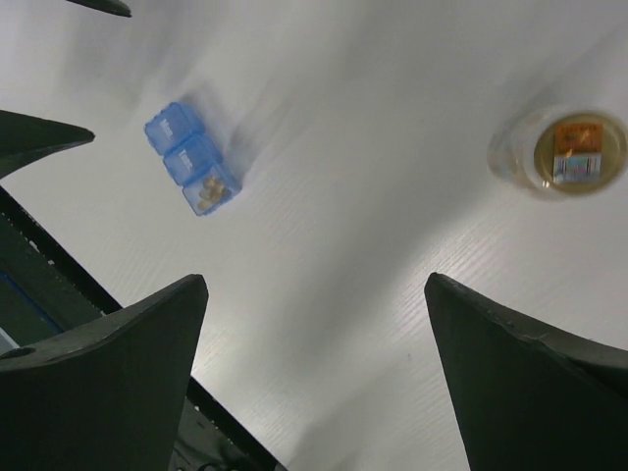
Operator: In this wrist-cam shot, is the blue pill organiser seen at (175, 132) on the left or the right side of the fingers?
Robot: left
Operator: How far ahead of your fingertips is the blue pill organiser seen at (175, 132), counting only the way the gripper faces in centimetres? A rough figure will do.
Robot: 17
